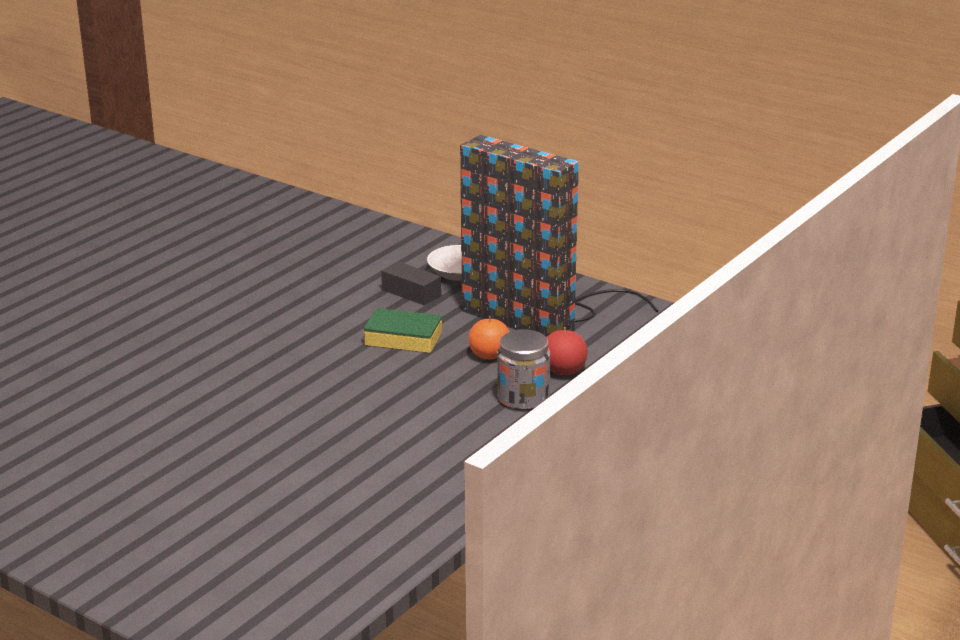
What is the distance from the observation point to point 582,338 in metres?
2.527

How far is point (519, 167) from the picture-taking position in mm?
2528

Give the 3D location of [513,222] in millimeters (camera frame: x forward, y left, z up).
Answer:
(2578, -52, 151)

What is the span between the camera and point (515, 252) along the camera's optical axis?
260.0cm

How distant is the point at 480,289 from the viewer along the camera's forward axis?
267.6cm

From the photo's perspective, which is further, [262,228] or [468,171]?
[262,228]

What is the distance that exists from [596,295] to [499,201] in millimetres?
289

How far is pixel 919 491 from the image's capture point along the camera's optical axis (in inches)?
132.74

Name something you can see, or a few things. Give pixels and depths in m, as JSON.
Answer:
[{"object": "block", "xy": [411, 283], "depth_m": 2.737}, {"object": "sponge", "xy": [403, 330], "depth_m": 2.597}]

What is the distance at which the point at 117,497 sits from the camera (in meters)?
2.249

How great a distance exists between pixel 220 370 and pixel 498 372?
1.443 ft

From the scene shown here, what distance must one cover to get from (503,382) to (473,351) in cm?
14.8

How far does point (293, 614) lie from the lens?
79.73 inches

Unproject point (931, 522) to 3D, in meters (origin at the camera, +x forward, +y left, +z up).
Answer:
(3.341, -0.907, -0.407)

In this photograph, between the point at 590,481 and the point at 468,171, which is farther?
the point at 468,171

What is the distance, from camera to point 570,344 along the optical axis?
249.9cm

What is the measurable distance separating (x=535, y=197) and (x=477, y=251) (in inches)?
6.50

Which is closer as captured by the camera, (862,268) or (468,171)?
(862,268)
